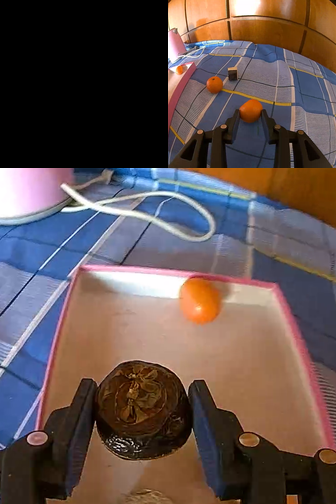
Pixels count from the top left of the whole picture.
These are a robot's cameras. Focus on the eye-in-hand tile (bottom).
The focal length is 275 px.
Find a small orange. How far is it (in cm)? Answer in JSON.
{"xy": [200, 300], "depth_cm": 22.4}
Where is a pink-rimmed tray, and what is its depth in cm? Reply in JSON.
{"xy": [263, 330], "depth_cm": 24.0}
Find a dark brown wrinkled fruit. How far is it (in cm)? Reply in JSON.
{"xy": [143, 416], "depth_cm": 10.0}
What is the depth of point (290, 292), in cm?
28.6
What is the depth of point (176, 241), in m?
0.328
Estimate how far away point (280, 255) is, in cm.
33.3
